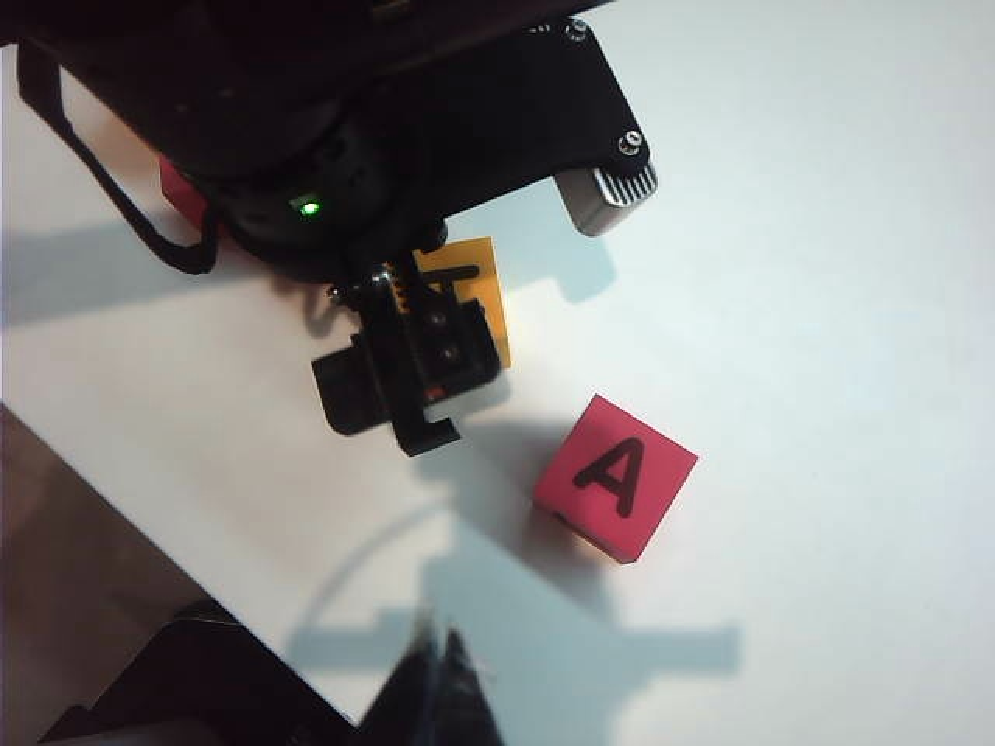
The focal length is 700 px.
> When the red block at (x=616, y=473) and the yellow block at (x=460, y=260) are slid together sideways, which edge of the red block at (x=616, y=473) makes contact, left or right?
left
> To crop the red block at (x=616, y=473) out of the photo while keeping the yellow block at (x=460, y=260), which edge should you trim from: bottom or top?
bottom
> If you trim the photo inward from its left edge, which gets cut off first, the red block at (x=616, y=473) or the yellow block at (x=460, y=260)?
the yellow block
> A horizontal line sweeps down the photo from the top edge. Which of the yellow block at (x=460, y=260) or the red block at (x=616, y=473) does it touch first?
the yellow block
